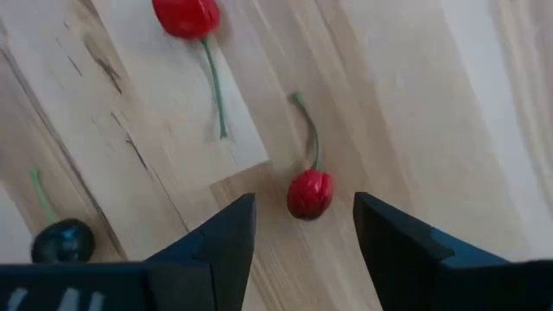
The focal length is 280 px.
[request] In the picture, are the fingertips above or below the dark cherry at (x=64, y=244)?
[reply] above
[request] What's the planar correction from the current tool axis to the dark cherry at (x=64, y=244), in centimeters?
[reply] left: 10.7 cm, down: 2.4 cm
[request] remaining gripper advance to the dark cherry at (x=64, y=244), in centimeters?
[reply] approx. 0.6 cm
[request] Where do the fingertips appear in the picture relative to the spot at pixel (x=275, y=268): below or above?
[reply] above
